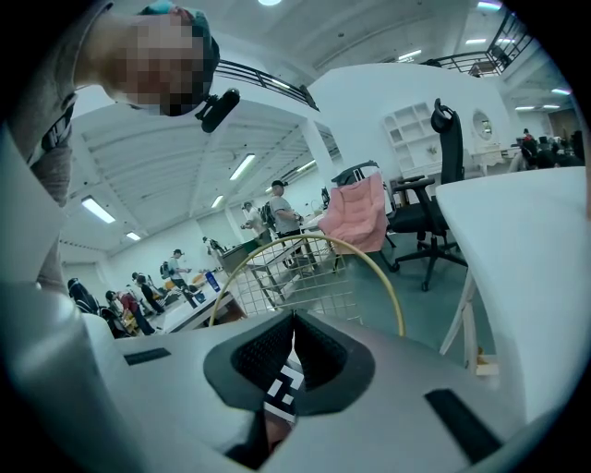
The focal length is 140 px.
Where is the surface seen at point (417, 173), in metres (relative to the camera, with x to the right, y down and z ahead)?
(2.006, -1.089, 1.708)

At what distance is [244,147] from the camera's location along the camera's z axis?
2.735 meters

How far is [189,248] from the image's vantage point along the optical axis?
14.655 feet

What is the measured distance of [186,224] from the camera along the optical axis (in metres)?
4.471

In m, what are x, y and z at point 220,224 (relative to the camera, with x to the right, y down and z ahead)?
(-2.834, -0.587, 4.850)

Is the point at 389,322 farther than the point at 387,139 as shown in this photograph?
No

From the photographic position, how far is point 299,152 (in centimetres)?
438.7

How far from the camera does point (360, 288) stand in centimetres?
111.8

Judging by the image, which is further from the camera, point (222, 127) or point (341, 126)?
point (341, 126)

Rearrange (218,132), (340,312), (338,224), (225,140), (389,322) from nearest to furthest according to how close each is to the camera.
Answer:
(389,322), (340,312), (338,224), (218,132), (225,140)

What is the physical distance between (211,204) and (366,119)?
5168mm

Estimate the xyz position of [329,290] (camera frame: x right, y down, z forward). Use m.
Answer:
(0.324, 0.489, 1.267)

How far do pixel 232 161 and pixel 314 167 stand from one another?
3119mm

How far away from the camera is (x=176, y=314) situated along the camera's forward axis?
855mm

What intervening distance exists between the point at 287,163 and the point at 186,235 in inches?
183.24

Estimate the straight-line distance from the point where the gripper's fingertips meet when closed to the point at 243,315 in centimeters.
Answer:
124.0

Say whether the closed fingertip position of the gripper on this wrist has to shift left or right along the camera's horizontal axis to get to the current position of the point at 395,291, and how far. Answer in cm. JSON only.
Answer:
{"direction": "right", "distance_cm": 76.9}

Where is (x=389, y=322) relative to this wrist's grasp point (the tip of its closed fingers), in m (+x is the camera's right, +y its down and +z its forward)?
(0.594, 0.468, 0.588)

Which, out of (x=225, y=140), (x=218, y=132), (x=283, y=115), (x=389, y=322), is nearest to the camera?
(x=389, y=322)

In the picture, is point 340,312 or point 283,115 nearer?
point 340,312

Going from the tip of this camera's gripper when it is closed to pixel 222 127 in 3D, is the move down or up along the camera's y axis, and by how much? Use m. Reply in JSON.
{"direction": "up", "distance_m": 1.694}

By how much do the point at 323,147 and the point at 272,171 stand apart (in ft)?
9.153

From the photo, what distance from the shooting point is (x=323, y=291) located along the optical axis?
128.7 centimetres

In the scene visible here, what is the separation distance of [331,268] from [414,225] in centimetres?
105.2

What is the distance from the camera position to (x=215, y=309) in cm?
41.3

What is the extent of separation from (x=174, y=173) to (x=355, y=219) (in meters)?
3.462

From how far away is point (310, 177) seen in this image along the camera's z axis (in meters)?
5.193
